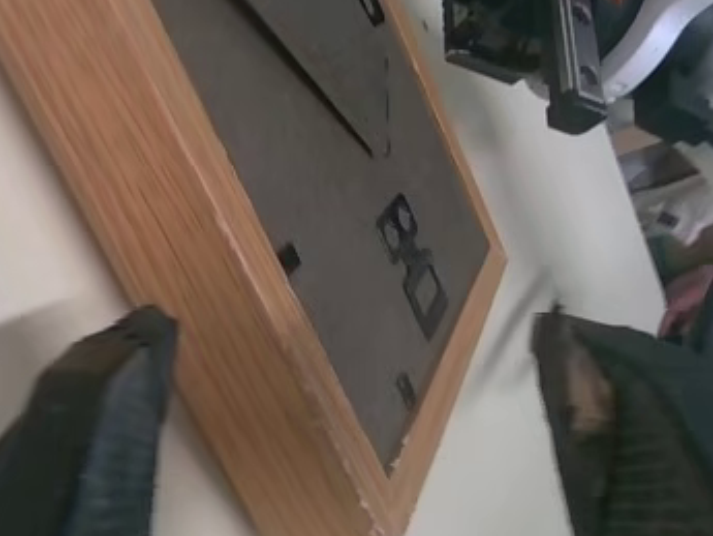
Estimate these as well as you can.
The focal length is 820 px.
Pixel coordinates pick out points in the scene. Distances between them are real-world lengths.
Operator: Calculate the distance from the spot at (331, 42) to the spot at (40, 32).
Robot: 7.2 cm
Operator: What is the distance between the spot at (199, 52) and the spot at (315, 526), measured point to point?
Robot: 7.8 cm
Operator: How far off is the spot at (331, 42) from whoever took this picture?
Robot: 16.8 cm
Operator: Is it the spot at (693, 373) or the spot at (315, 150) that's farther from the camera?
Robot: The spot at (315, 150)
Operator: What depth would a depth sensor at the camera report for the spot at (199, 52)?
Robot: 12.1 cm
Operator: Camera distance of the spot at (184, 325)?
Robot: 12.2 cm
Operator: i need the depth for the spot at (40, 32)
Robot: 10.9 cm
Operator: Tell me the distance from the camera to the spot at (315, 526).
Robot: 13.4 cm
